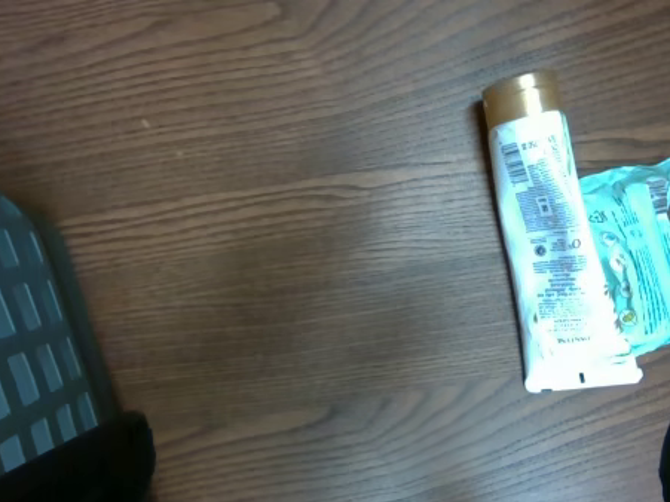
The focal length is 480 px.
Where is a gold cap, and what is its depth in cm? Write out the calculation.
Position in the image: (520, 97)
Edge pixels: (485, 107), (556, 86)
Span in pixels = sqrt((556 - 485)^2 + (107 - 86)^2) = 74 px
Physical span: about 4.5 cm
Depth = focal length * physical span / span in pixels = 480 * 4.5 / 74 = 29.2 cm
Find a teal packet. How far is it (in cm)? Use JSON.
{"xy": [655, 290], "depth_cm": 31.8}
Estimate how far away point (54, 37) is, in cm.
32.5
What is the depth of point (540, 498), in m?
0.360
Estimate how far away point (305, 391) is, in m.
0.349
